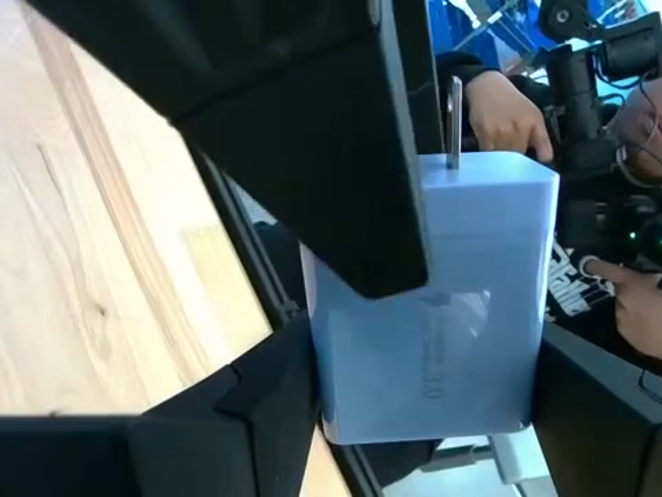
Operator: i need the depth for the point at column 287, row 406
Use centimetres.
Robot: It's 7.6 centimetres away.
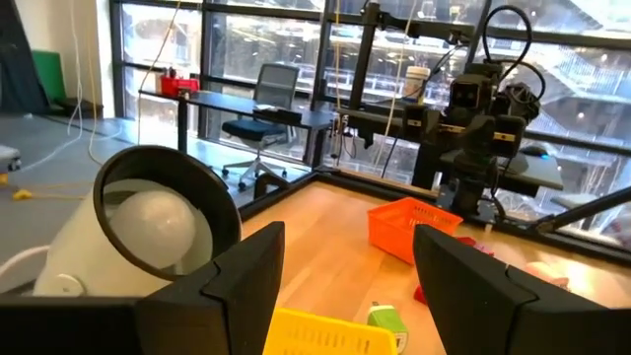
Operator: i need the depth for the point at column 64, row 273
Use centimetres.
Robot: It's 20.4 centimetres away.
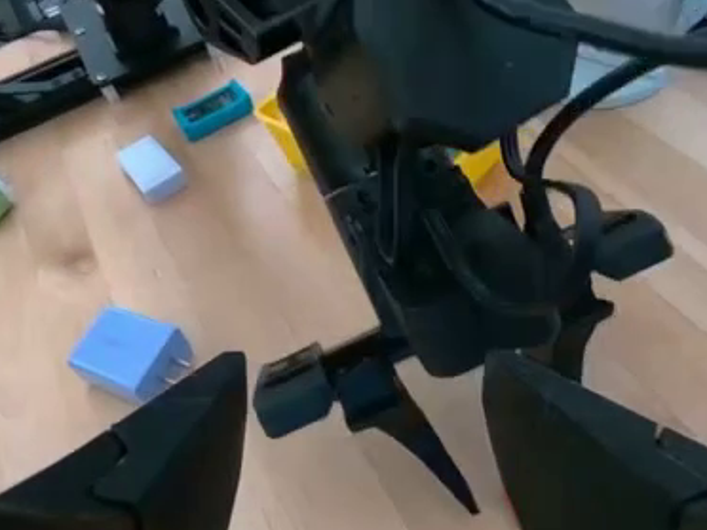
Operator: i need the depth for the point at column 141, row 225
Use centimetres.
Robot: It's 45.4 centimetres away.
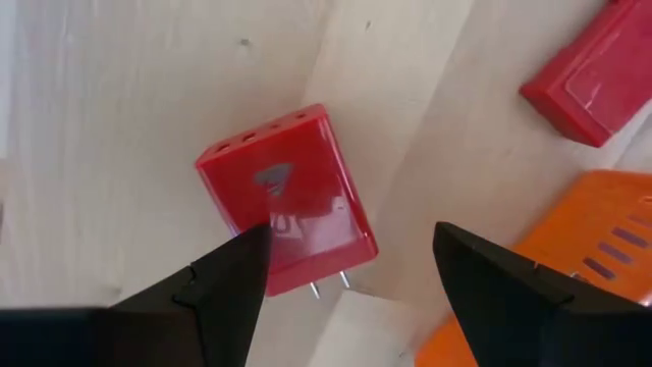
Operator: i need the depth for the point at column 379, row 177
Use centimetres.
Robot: It's 13.4 centimetres away.
